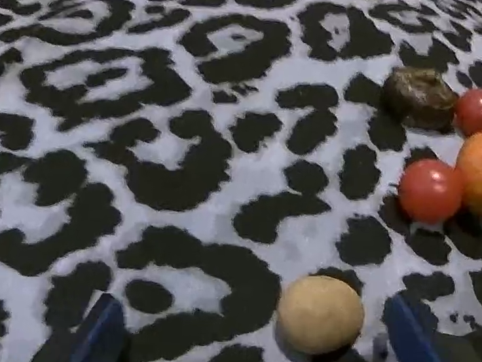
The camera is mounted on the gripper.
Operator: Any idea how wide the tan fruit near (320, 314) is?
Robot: Approximately 2.8 centimeters
